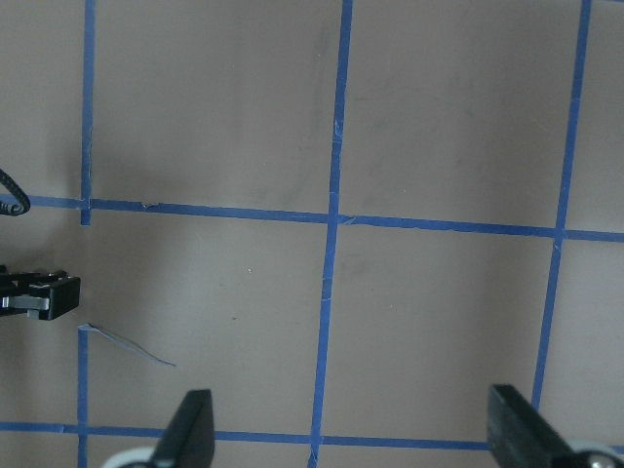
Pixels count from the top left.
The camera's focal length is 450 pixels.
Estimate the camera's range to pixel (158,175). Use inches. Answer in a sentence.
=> It's about 17.6 inches away.
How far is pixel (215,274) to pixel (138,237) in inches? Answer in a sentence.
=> It's about 3.3 inches.
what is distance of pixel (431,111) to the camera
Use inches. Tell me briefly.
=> Approximately 17.8 inches.
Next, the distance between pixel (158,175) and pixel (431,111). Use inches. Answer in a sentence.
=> I get 11.0 inches.
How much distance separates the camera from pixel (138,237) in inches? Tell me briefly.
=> Estimated at 17.9 inches.
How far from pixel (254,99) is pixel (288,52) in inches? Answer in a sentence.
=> That's roughly 2.2 inches.
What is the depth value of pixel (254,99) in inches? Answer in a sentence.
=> Its depth is about 17.4 inches.
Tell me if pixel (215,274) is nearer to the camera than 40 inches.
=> yes
